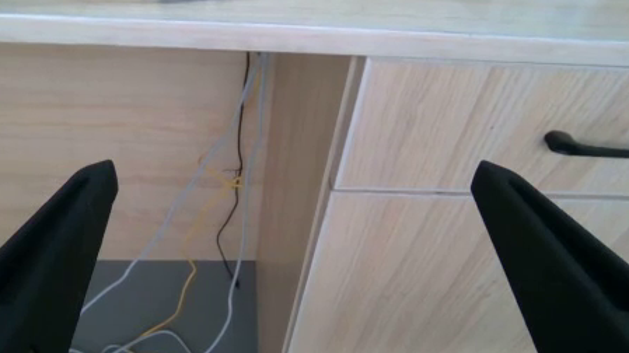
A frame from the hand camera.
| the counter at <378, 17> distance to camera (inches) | 12.5 |
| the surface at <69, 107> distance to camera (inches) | 33.3 |
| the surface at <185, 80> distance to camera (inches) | 32.7 |
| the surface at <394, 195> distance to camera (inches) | 16.2 |
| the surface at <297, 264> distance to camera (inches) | 20.2 |
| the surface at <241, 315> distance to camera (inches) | 44.1 |
